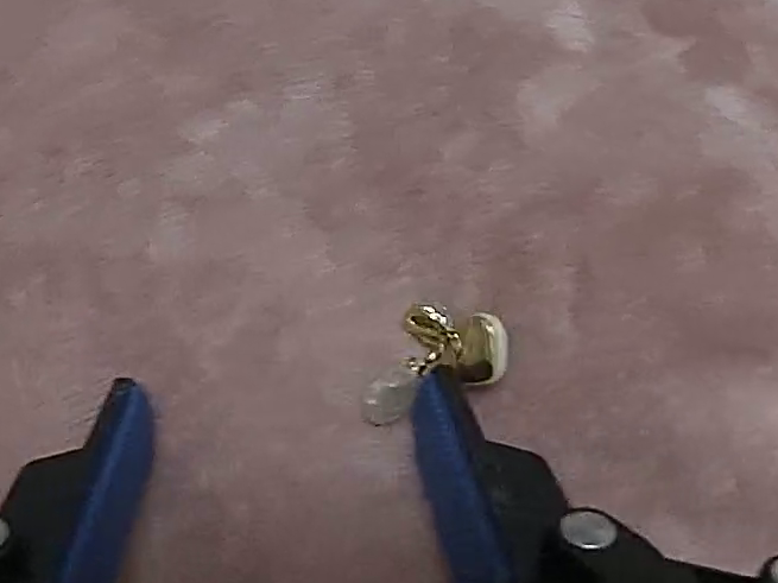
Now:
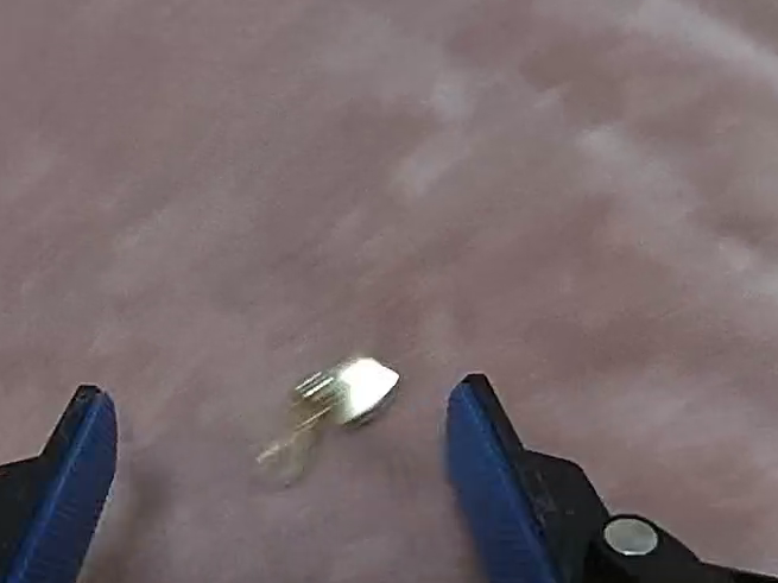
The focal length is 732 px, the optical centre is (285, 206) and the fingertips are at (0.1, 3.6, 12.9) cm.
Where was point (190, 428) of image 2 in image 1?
[266, 361]
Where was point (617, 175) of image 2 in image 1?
[741, 143]
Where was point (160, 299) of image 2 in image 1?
[235, 205]
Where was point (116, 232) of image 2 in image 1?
[185, 119]
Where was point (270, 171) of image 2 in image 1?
[369, 75]
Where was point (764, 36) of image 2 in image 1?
out of view
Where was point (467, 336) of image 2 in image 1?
[586, 302]
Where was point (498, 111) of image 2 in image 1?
[621, 50]
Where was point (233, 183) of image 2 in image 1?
[326, 82]
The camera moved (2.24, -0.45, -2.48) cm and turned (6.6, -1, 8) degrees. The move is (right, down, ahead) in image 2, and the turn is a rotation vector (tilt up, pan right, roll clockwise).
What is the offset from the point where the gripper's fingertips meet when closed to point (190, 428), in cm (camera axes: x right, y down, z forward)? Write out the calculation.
Match in image 1: (266, 361)
Lens distortion: small
Corrected for the turn = (266, 361) rotated by (-6.6, 1, -8) degrees = (307, 452)
Shift in x = 307 - 190 = 117 px
Pixels from centre = 307 - 285 = 22 px
Depth = (focal length × move right - pixels from centre × move ahead) / shift = (732 × 2.24 - 22 × (-2.48)) / 117 = (1639.68 - (-54.56)) / 117 = 1694.24 / 117 = 14.5 cm
Right of the camera = (x - centre x) × depth / focal length = (190 - 285) × 14.5 / 732 = -1.9 cm
Down from the camera = (y - centre y) × depth / focal length = (428 - 206) × 14.5 / 732 = 4.4 cm
From the fingertips = (right, down, depth) - fingertips = (-1.9, 4.4, 14.5) - (0.1, 3.6, 12.9) = (-2.0, 0.8, 1.6) cm
Would closing now pinch that exact spot? maybe
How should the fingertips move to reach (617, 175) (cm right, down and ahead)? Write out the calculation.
Match in image 1: (741, 143)
Lens distortion: too large to triangulate
Estimated depth ≈ 16.7 cm
Right of the camera ≈ 8.2 cm
Down from the camera ≈ -0.8 cm
From the fingertips = (right, down, depth) - fingertips = (8.2, -0.8, 16.7) - (0.1, 3.6, 12.9) = (8.1, -4.4, 3.8) cm
Would closing now pinch that exact spot? no
